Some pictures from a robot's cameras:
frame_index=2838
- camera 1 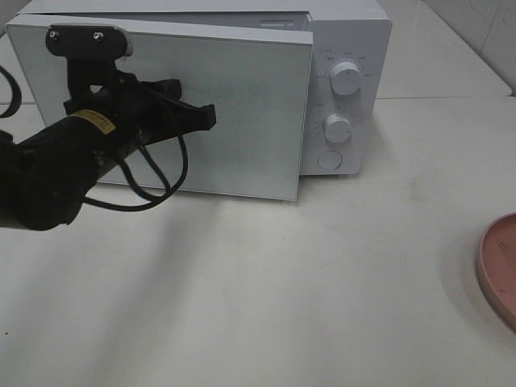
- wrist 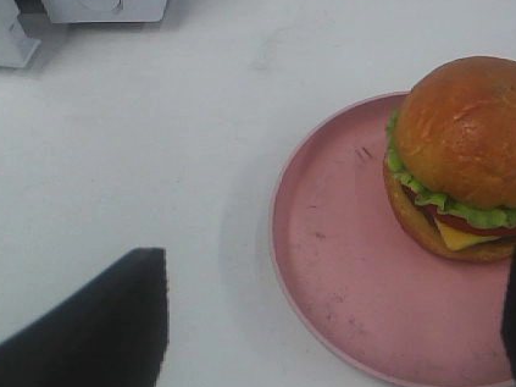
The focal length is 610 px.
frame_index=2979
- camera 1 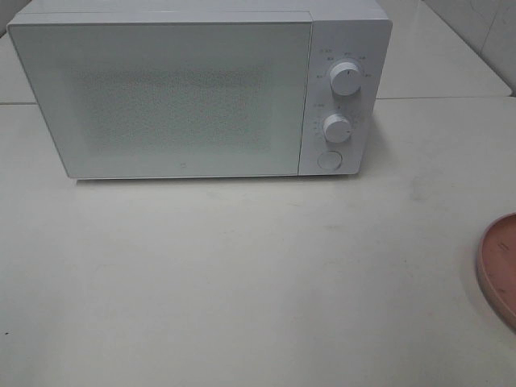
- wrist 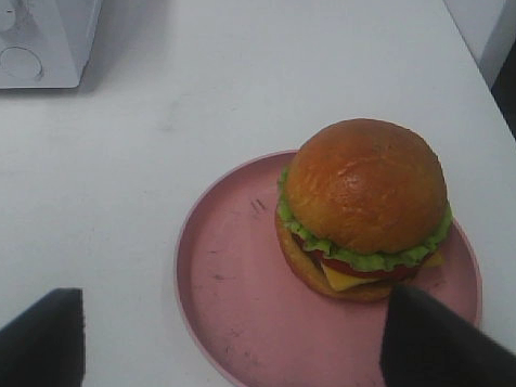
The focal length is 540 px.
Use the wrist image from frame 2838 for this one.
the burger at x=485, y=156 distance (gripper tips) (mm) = 222
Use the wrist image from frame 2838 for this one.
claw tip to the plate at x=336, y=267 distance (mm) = 266
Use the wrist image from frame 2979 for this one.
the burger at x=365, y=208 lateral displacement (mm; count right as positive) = 84
